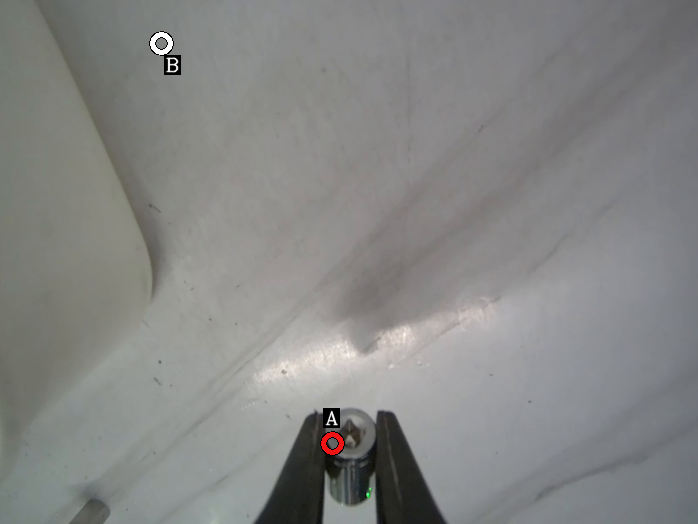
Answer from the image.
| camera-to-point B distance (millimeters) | 93 |
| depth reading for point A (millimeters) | 78 |
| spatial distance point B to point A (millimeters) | 123 |
